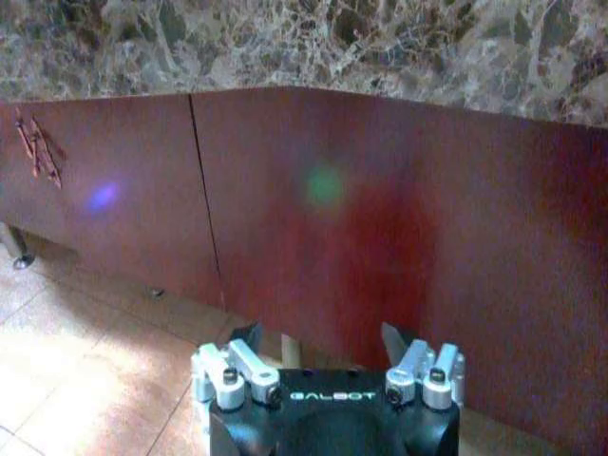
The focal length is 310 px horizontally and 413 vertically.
Quick one: depth of the surface at (187, 376)? Give it in centimetres.

80.0 cm

When you look at this picture and think about how far things are from the camera, which would you say is nearer, the surface at (180, 262) or the surface at (57, 351)?

The surface at (180, 262)

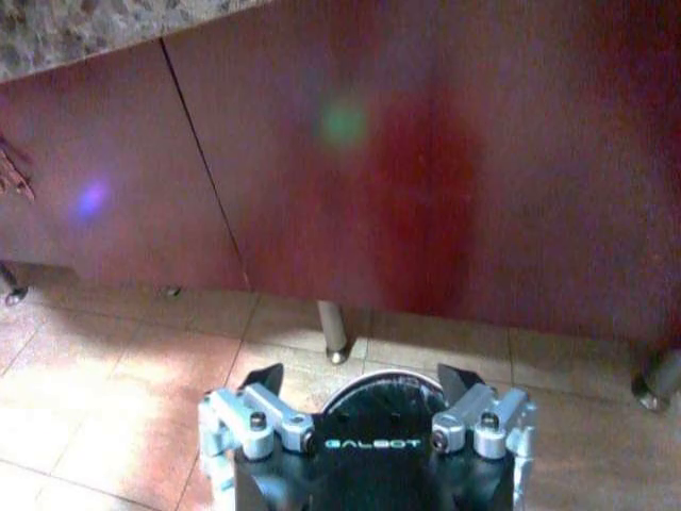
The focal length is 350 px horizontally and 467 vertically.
Quick one: depth of the surface at (45, 84)? Give it in centimetres.

48.9 cm

When you look at this picture and think about how far things are from the camera, which would you say is nearer, the surface at (500, 89) or the surface at (101, 309)?

The surface at (500, 89)

